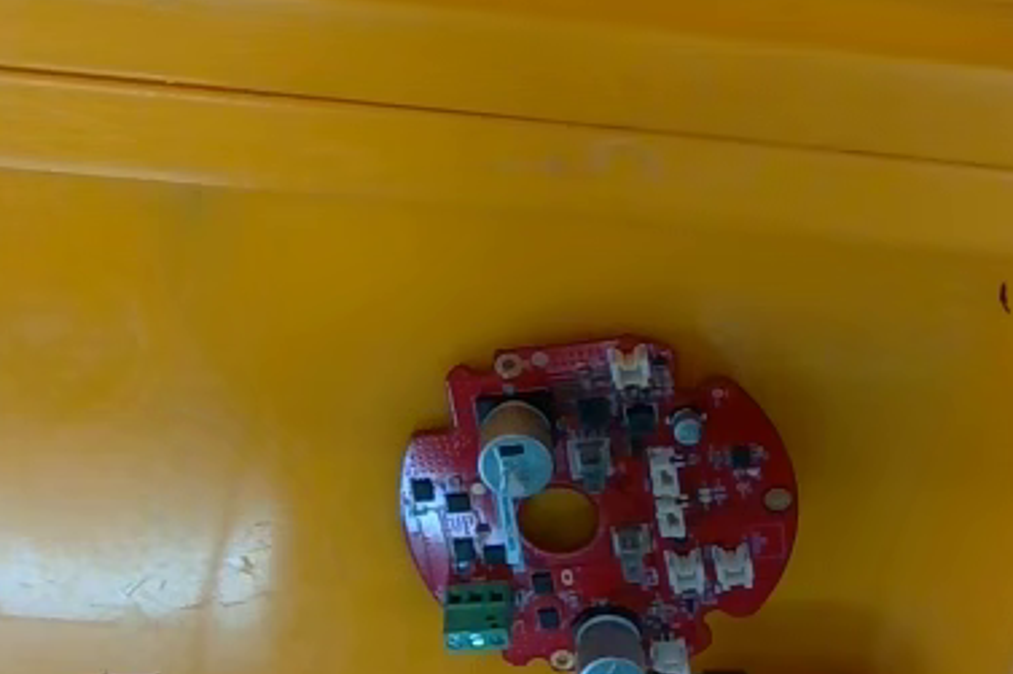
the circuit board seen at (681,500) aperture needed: 0.091 m.
